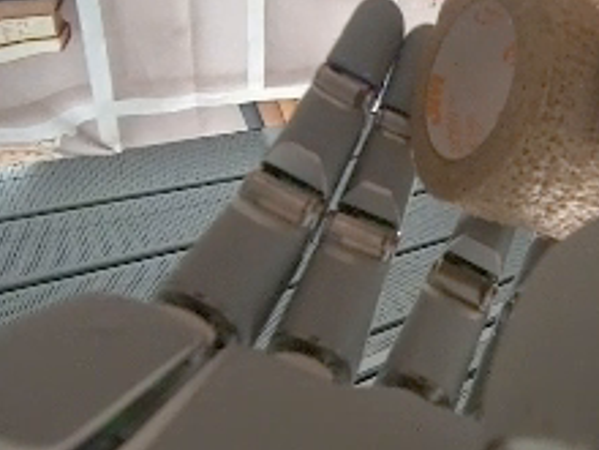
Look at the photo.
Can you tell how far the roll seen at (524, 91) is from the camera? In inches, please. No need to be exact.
4 in.

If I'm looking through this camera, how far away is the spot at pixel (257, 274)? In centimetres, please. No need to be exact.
10 cm.

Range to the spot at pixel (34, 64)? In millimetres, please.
653 mm.

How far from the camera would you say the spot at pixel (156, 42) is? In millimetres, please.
682 mm.

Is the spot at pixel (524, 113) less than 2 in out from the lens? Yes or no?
No.

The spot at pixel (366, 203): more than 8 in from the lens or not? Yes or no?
No.

